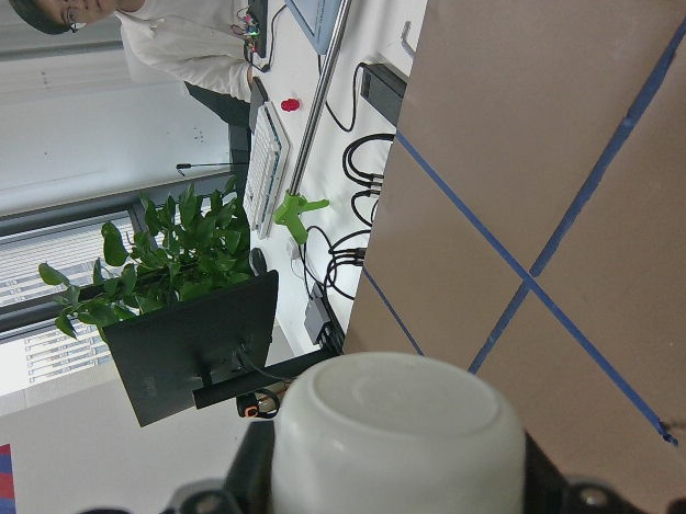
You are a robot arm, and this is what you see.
Of point (281, 92) and point (357, 322), the one nearer the lens is point (357, 322).
In the real scene, point (55, 172) and point (281, 92) are separated by 297 cm, point to point.
Point (604, 81) sits 35 cm from the camera.
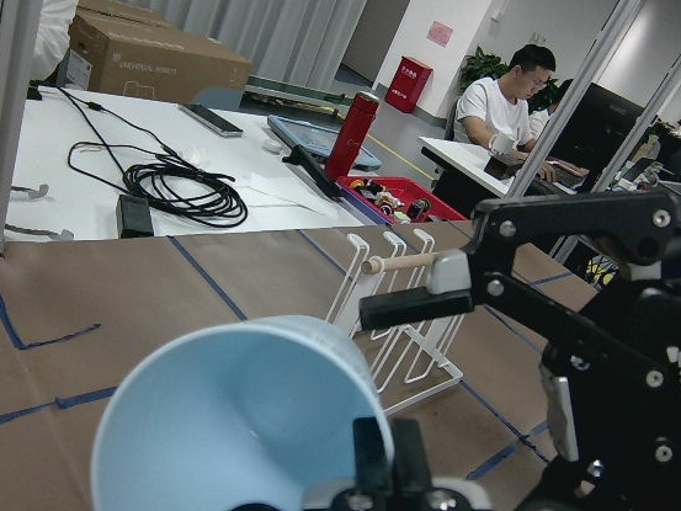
Of point (176, 477) and point (121, 78), the one nearer the lens is point (176, 477).
In the real scene, point (584, 510) and point (656, 200) are separated by 11 cm, point to point.
Point (584, 510) sits 19 cm from the camera.
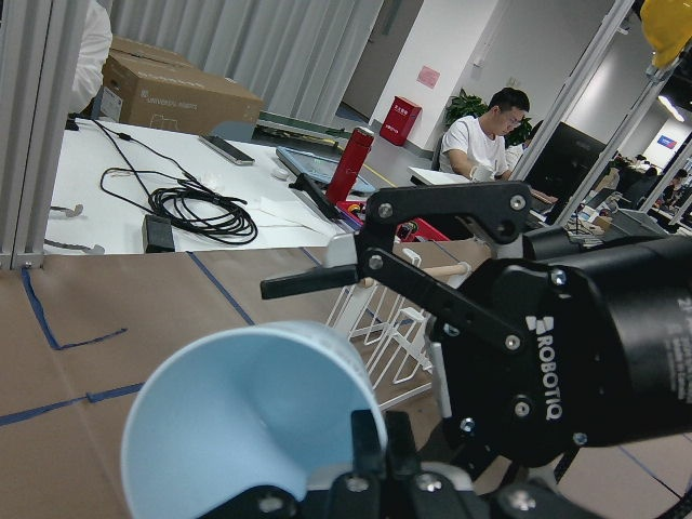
Of point (9, 84) and point (427, 300), the one nearer the lens is point (427, 300).
In the real scene, point (9, 84) and point (427, 300) are separated by 49 cm, point to point.
Point (399, 202) sits 18 cm from the camera.
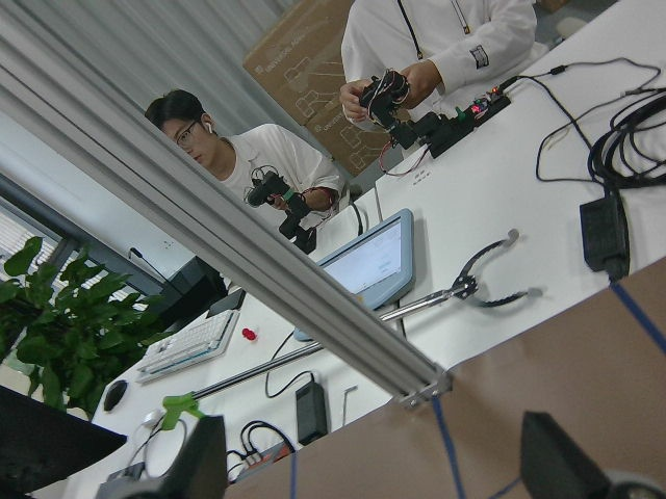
Of point (304, 291) and point (199, 394), the one nearer the lens is point (304, 291).
In the real scene, point (129, 421) and point (616, 377) are separated by 146 cm, point to point.
Point (129, 421) sits 151 cm from the camera.
